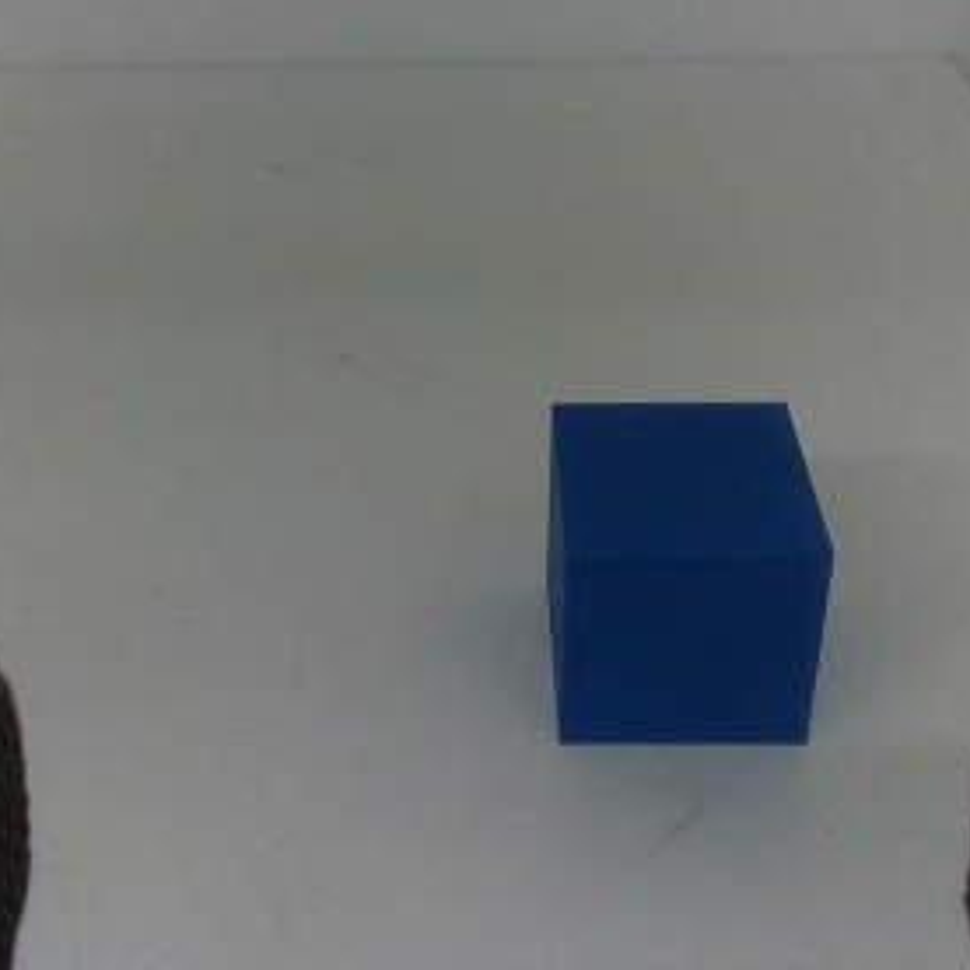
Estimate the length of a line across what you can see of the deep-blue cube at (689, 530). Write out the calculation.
True size ≈ 6.8 cm
Endpoints: (689, 404), (689, 740)
Size in the image = 740 - 404 = 336 px
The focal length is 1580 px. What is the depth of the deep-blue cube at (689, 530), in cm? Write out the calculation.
Depth = focal length × true size / size in the image = 1580 × 6.8 / 336 = 32.0 cm
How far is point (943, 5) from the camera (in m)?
0.63
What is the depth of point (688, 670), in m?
0.31
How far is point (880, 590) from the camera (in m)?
0.36
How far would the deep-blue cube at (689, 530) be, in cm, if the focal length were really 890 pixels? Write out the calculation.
Depth = focal length × true size / size in the image = 890 × 6.8 / 336 = 18.0 cm
